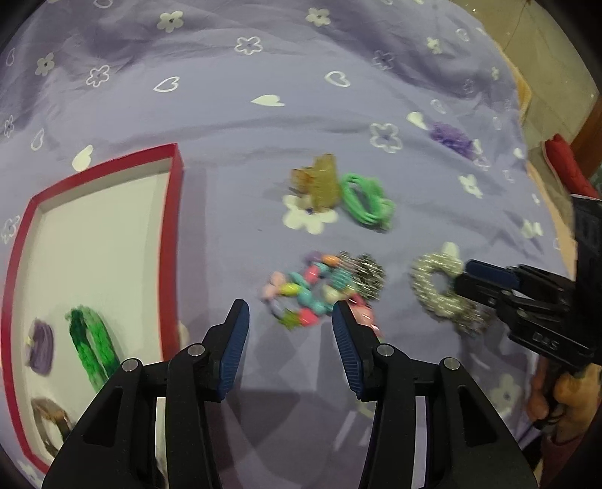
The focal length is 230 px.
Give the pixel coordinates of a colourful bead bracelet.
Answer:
(301,289)

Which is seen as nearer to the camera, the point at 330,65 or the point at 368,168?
the point at 368,168

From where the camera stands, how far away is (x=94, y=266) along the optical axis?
137 millimetres

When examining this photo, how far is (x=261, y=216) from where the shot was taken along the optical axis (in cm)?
17.5

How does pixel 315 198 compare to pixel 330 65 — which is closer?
pixel 315 198

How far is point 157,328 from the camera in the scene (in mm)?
125

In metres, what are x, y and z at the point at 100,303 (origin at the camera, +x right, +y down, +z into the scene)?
(-0.140, 0.041, 0.125)

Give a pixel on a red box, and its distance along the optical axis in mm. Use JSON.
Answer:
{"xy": [174, 210], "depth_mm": 155}

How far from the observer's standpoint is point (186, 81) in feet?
0.73

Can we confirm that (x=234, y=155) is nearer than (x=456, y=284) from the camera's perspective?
No

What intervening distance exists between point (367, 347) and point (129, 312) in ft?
0.48

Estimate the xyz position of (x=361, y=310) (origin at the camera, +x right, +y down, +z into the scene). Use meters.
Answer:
(0.044, 0.040, 0.138)

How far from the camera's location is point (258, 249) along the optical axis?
16.2 centimetres

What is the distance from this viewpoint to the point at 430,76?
31.2cm

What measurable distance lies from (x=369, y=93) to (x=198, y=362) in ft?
1.26

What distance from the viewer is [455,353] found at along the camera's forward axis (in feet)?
0.46

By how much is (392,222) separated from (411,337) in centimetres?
9.8

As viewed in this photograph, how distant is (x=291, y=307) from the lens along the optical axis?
0.15 metres

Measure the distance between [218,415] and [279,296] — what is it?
8.7cm
